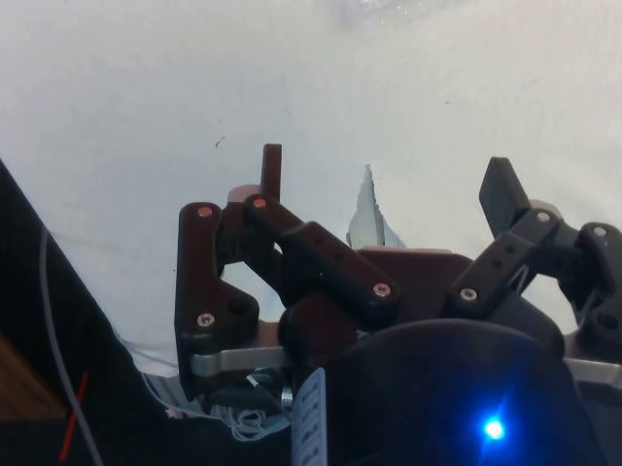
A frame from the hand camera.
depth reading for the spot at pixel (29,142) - 0.596 m
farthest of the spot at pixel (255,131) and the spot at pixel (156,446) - the spot at pixel (156,446)
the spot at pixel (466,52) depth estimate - 0.527 m
